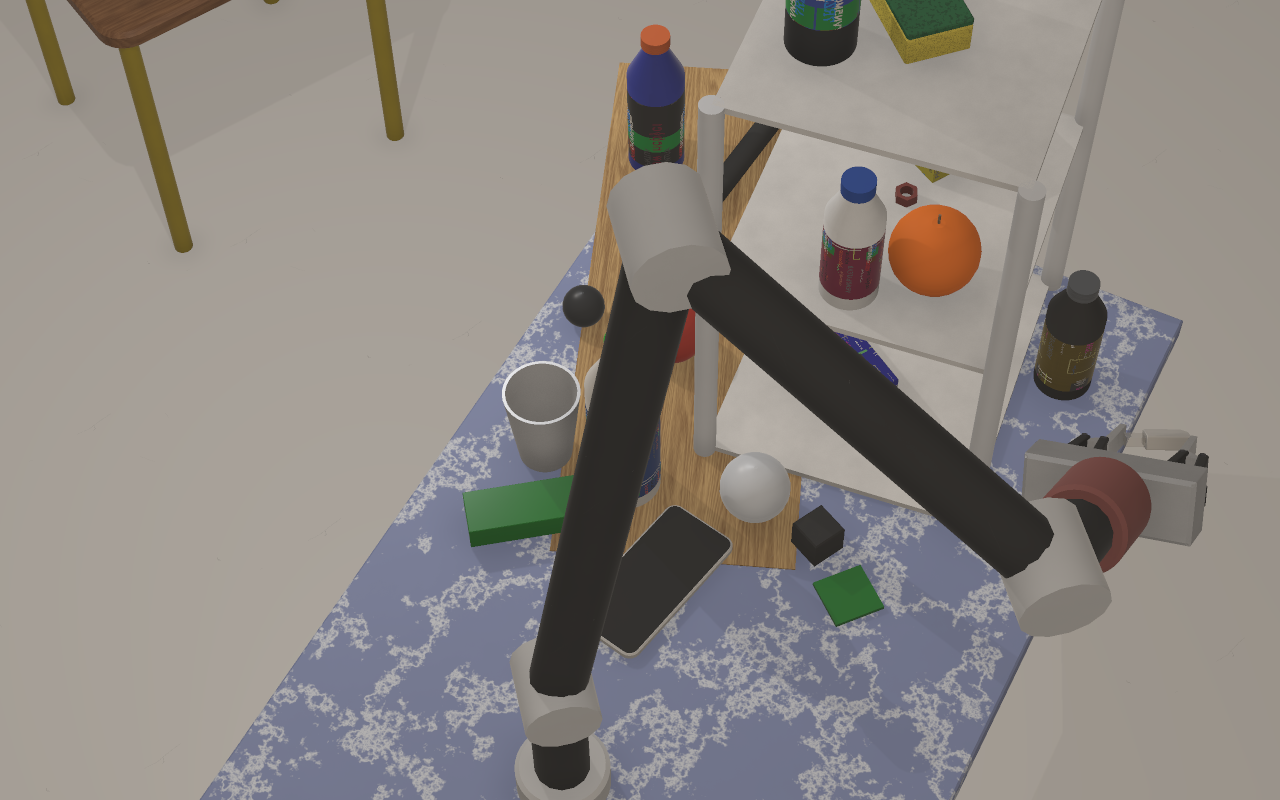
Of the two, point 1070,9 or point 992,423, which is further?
point 992,423

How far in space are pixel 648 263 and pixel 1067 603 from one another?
0.362m

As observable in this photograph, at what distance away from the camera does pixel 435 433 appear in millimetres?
3174

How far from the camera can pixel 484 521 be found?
208.9cm

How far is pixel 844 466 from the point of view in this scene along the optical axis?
7.037 ft

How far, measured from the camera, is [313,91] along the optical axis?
3.569m

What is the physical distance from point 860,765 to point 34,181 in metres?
1.990

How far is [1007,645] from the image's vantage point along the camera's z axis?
2037 millimetres

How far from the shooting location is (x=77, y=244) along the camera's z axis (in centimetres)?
338.8

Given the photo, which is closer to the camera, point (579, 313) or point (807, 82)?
point (807, 82)

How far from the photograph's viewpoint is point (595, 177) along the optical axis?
3455 mm

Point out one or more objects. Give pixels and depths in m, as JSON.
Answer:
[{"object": "bottle", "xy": [655, 102], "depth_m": 2.281}, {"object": "block", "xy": [516, 510], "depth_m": 2.096}]

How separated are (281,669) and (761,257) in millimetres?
1224

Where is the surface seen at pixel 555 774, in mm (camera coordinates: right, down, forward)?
(-72, 318, 1896)

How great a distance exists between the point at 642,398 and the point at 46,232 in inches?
84.19

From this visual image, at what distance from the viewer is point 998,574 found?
208.1cm

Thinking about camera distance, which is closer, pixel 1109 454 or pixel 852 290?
pixel 1109 454

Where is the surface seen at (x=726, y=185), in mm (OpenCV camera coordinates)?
(91, -224, 2336)
